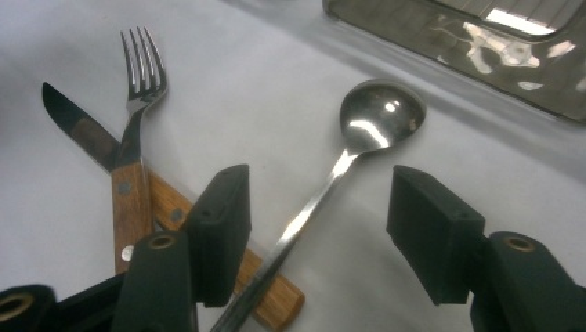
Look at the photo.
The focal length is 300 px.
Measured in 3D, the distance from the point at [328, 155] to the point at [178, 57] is 0.115m.
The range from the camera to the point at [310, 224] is 0.126m.
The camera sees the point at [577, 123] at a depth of 0.128m.
